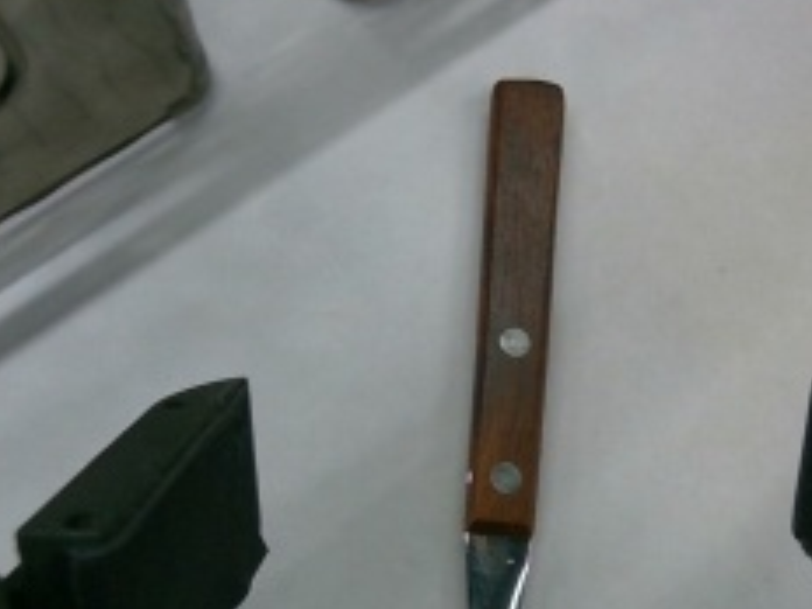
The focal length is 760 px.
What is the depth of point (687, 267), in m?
0.17
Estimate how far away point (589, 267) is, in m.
0.17
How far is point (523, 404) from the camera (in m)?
0.15
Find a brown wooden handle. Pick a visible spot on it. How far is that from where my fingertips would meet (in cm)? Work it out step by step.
Where the fingertips would meet: at (533, 418), depth ~ 11.4 cm
Brown wooden handle: at (526, 99), depth ~ 16.5 cm
Ahead = object depth - fingertip depth = 16.5 - 11.4 = 5.1 cm
Right of the fingertips ~ 0.3 cm
Down from the fingertips ~ -6.6 cm
Distance = sqrt(ahead**2 + right**2 + down**2) = sqrt(5.1**2 + 0.3**2 + (-6.6)**2) = 8.3 cm
